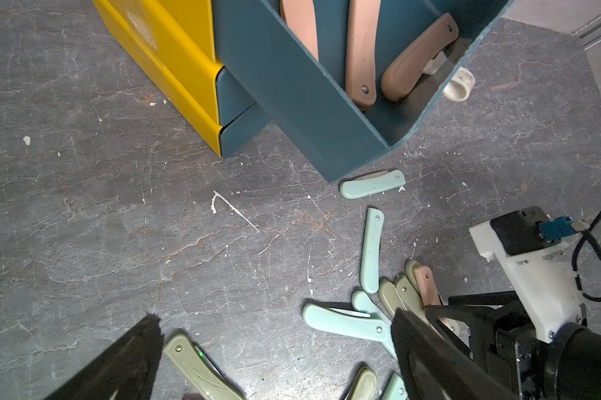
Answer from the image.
Input: Give me the in-plane correction for aiming the gripper at the drawer near (340, 136).
[a] left 29 millimeters, then up 60 millimeters
[b] right 29 millimeters, then down 60 millimeters
[c] left 29 millimeters, then down 60 millimeters
[d] right 29 millimeters, then up 60 millimeters
Output: d
Input: If we only count the gripper's forward direction, how far is the drawer near (340, 136) from the fingertips?
[a] 106 millimeters
[b] 49 millimeters
Output: b
